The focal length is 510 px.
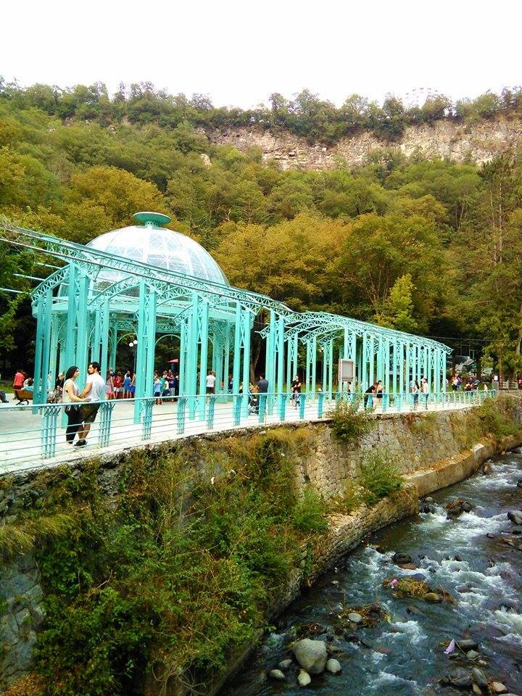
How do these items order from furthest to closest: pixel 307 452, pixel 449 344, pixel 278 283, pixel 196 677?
pixel 449 344 > pixel 278 283 > pixel 307 452 > pixel 196 677

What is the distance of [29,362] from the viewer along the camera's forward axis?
30500mm

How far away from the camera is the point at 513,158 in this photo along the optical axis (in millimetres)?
65438

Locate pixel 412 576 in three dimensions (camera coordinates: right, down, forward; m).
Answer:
(3.16, 4.74, 10.54)

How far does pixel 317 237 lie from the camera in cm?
4034

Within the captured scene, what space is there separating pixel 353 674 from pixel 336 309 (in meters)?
32.9

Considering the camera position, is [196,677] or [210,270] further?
[210,270]

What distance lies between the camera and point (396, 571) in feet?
35.2

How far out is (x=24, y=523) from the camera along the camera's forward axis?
17.8 ft

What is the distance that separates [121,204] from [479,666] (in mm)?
37389

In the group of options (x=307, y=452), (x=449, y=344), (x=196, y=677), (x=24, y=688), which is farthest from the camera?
(x=449, y=344)

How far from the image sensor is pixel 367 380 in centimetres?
2650

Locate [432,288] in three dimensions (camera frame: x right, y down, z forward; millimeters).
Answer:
(13602, -4687, 40219)

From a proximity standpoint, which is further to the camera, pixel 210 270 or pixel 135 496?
pixel 210 270

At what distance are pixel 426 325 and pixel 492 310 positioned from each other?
4.97m

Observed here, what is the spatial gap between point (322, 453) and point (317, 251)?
28.1 metres

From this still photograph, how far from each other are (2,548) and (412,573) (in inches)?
332

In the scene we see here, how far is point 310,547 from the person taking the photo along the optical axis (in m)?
10.1

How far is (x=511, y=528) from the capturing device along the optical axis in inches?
532

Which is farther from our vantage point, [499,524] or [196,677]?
[499,524]

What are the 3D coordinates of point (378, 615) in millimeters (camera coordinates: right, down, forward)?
(2070, 4706, 8906)

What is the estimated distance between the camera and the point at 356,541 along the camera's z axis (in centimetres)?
1206

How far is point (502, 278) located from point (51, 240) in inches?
1425
